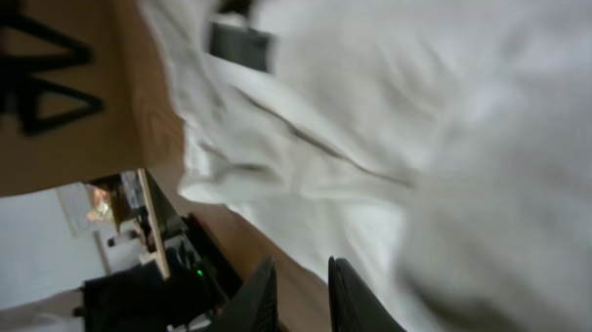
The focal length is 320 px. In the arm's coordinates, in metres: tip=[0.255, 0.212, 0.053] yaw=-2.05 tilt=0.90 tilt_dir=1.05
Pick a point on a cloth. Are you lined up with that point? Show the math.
Cloth: pixel (413, 154)
Where the gripper would land if lowered straight down: (441, 197)
Gap right in the picture ≈ -0.008 m
Gap up in the picture ≈ 0.020 m
Picture right, in the arm's axes = (cos(yaw), sin(yaw)) = (cos(-2.05), sin(-2.05)) = (-0.461, -0.887)
Picture up, in the arm's axes = (-sin(yaw), cos(yaw)) = (0.887, -0.461)
Move = gap right * picture right + gap up * picture up = -0.008 * (-0.461, -0.887) + 0.020 * (0.887, -0.461) = (0.021, -0.002) m
New position = tip + move = (0.255, 0.212) + (0.021, -0.002) = (0.276, 0.210) m
Distance to move = sqrt(0.021^2 + (-0.002)^2) = 0.021 m
Lined up (within 0.02 m)? 0.021 >= 0.02, so no
